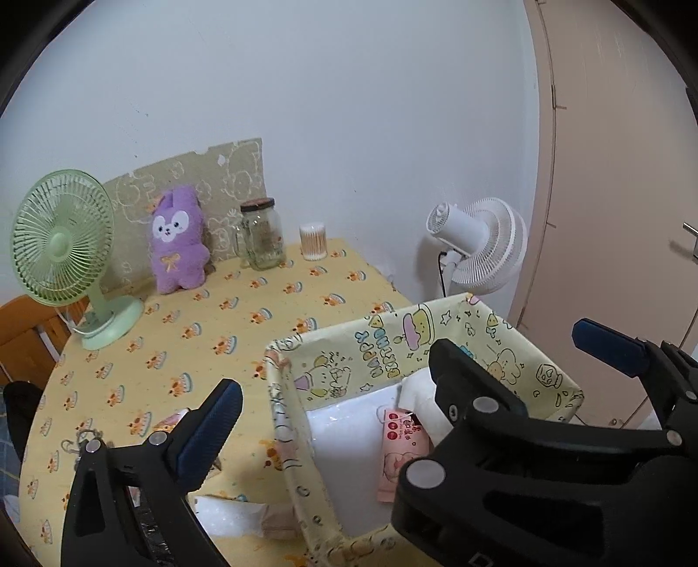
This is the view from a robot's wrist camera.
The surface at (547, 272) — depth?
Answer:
From the lens, the surface at (547, 272) is about 0.935 meters away.
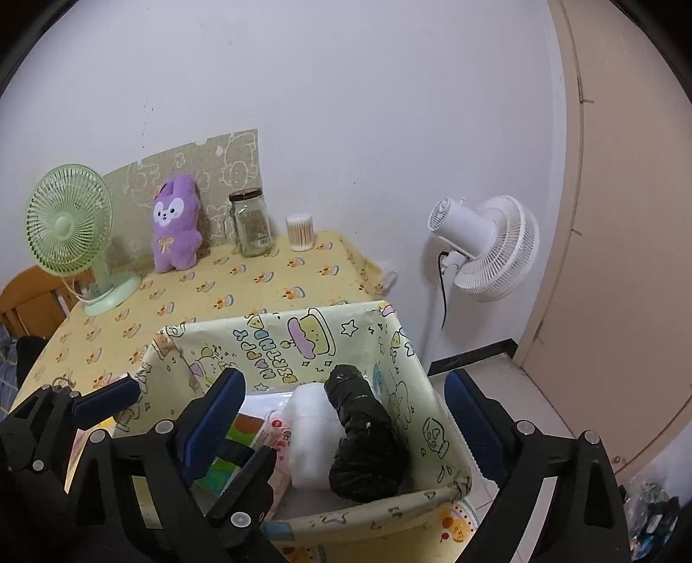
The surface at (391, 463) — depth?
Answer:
From the lens, the surface at (391, 463) is about 0.137 meters away.
